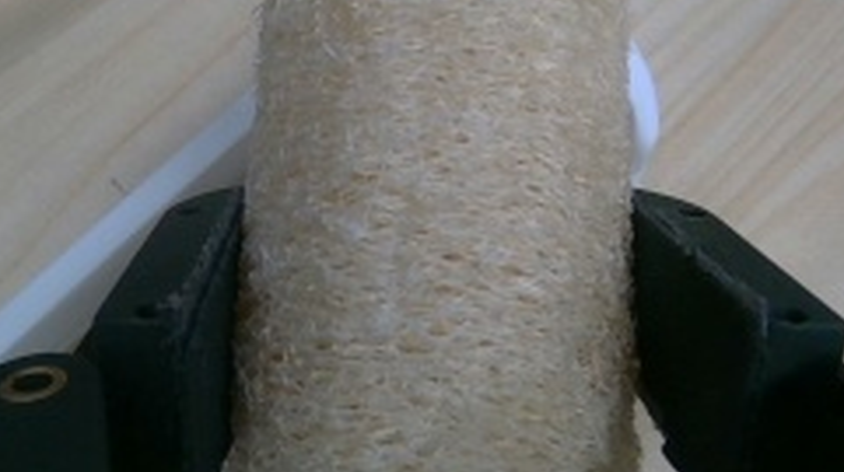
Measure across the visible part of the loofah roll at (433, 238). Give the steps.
Actual size: about 4.2 cm
Endpoints: (247, 243), (628, 234)
Size in the image = sqrt((628 - 247)^2 + (243 - 234)^2) = 381 px
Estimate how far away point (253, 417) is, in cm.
7.6
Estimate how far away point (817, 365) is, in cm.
6.7
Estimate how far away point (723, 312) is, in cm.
7.2
